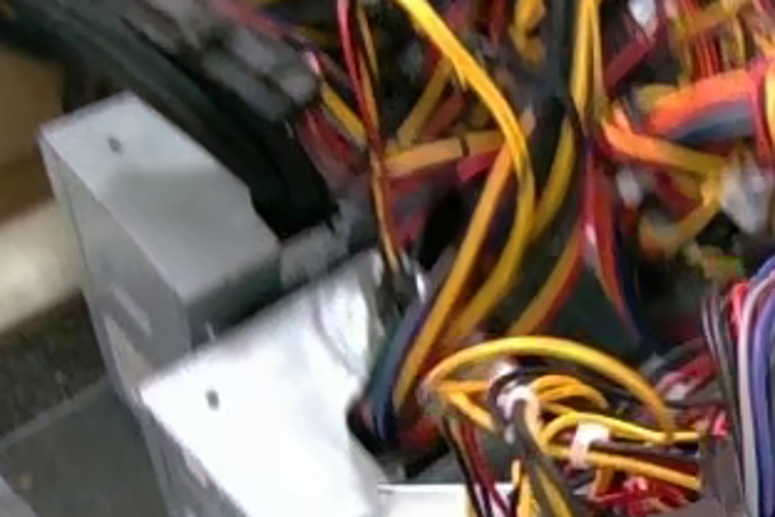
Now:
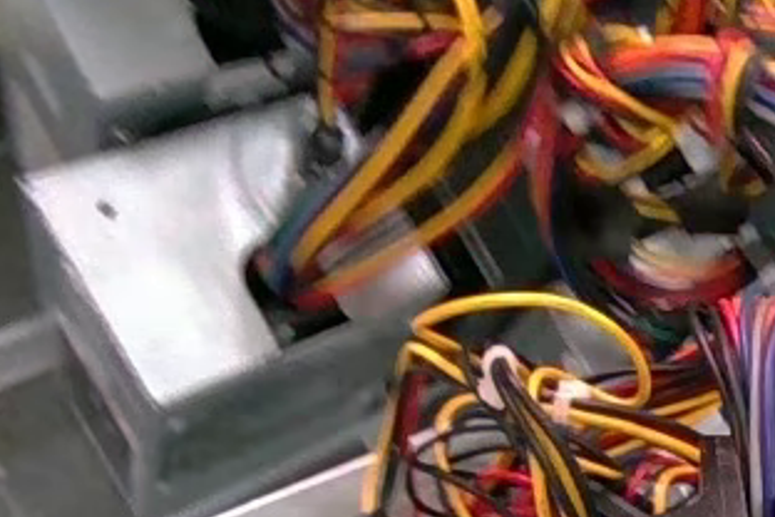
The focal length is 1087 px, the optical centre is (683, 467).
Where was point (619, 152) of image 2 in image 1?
[674, 217]
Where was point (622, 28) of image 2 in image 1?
[654, 88]
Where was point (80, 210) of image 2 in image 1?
[189, 403]
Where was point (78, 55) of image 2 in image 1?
[158, 265]
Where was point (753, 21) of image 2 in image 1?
[767, 66]
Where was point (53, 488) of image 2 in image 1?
out of view
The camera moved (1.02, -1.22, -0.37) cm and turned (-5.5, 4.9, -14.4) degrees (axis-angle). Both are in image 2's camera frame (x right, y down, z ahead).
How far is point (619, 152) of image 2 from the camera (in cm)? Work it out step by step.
Match in image 1: (674, 217)
Lens distortion: small
Corrected for the turn = (674, 217) rotated by (5.5, -4.9, 14.4) degrees = (658, 99)
Disparity in y = 99 - 152 = -53 px
Pixels from centre = 99 - 467 = -368 px
Depth = (focal length × move down - pixels from centre × move ahead) / disparity = (1087 × (-1.22) - (-368) × (-0.37)) / (-53) = (-1326.14 - 136.16) / (-53) = -1462.3 / (-53) = 27.6 cm
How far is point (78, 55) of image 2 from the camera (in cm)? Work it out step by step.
Match in image 1: (158, 265)
Lens distortion: small
Corrected for the turn = (158, 265) rotated by (5.5, -4.9, 14.4) degrees = (108, -3)
Disparity in y = -3 - 55 = -58 px
Pixels from centre = -3 - 467 = -470 px
Depth = (focal length × move down - pixels from centre × move ahead) / disparity = (1087 × (-1.22) - (-470) × (-0.37)) / (-58) = (-1326.14 - 173.9) / (-58) = -1500.04 / (-58) = 25.9 cm
